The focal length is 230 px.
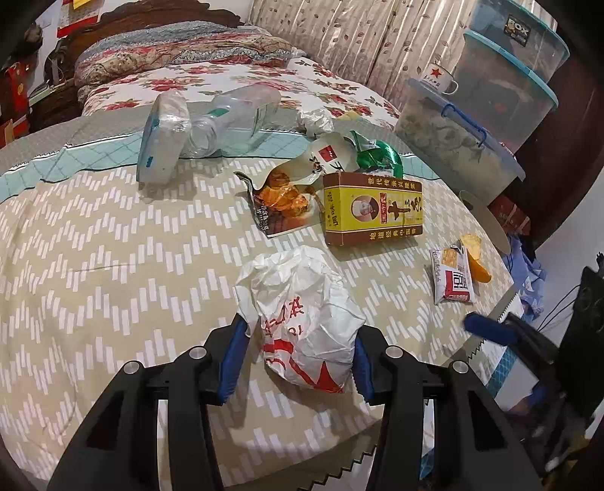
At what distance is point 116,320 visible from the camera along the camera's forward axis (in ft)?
0.347

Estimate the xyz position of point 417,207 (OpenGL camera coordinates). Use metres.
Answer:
(0.131, 0.051, -0.221)

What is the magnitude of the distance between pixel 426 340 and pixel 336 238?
0.120m

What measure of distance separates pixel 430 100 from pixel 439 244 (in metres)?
0.545

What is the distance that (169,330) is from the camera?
0.383 ft

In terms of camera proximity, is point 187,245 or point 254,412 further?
point 187,245

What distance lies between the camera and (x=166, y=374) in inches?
2.58

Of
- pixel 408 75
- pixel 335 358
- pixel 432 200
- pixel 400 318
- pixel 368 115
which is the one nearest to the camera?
pixel 335 358

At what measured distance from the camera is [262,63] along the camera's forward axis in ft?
3.372

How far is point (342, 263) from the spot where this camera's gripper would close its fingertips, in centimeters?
7.6

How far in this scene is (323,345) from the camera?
90mm

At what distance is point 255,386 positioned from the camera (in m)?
0.115

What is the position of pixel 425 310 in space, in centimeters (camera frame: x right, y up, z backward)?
(12.1, -5.2, -18.8)

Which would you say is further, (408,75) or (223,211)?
(408,75)

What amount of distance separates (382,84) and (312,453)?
160.1 cm

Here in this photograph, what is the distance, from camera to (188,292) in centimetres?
13.4

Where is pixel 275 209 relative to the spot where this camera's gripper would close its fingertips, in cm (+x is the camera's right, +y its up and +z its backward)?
(-1.6, 7.1, -5.2)

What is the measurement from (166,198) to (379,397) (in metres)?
0.200

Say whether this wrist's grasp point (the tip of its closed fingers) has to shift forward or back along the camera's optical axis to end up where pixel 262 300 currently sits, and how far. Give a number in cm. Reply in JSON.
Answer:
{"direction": "back", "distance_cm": 2.1}

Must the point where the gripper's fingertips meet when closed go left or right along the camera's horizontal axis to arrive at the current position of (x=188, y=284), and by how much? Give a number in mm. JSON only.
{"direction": "left", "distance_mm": 69}

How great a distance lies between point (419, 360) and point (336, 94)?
3.684 ft

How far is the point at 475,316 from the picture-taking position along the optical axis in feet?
0.483

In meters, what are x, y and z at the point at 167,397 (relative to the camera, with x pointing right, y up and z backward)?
(-0.045, -0.050, -0.060)

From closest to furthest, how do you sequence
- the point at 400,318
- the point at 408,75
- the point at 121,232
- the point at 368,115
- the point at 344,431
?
the point at 344,431
the point at 121,232
the point at 400,318
the point at 368,115
the point at 408,75

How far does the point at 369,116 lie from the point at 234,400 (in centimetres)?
102.5

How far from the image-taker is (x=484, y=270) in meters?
0.225

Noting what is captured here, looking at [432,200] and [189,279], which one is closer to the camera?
[189,279]
